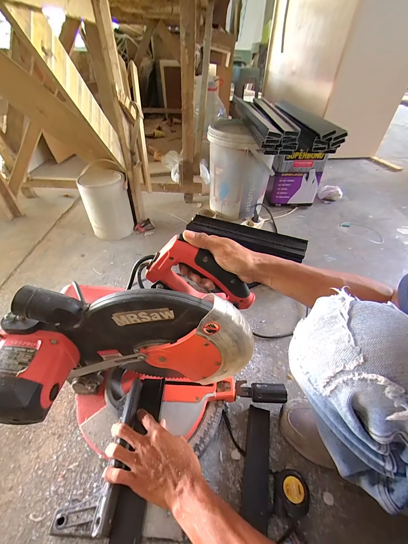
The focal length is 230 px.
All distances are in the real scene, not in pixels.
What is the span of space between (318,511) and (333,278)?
417 mm

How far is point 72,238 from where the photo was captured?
3.170 feet

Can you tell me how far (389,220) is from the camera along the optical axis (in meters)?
1.093

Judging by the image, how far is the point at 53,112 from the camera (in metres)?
0.802

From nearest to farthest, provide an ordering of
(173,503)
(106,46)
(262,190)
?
(173,503) → (106,46) → (262,190)

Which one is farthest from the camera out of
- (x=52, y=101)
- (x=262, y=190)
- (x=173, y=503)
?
(x=262, y=190)

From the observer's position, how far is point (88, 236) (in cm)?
98.2

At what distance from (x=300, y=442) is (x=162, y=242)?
2.657 ft

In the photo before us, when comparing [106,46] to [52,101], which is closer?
[106,46]

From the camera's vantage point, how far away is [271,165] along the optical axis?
106.2 cm

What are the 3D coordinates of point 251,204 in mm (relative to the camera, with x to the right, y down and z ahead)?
(220, -312, 1068)

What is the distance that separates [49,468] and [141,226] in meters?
0.830

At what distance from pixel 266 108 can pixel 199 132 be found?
308 mm

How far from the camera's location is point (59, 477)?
429 millimetres

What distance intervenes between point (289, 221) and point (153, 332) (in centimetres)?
96.0

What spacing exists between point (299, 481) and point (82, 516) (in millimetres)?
375

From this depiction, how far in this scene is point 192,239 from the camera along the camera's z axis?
34.7cm

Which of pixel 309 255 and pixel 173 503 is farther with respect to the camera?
pixel 309 255

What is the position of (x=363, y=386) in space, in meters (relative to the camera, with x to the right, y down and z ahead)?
(0.124, 0.089, 0.179)

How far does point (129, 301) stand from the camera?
300 millimetres

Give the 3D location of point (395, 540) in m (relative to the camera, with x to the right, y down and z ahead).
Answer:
(0.324, 0.453, 0.388)

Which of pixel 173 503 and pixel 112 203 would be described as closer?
pixel 173 503

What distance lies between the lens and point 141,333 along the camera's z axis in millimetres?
349
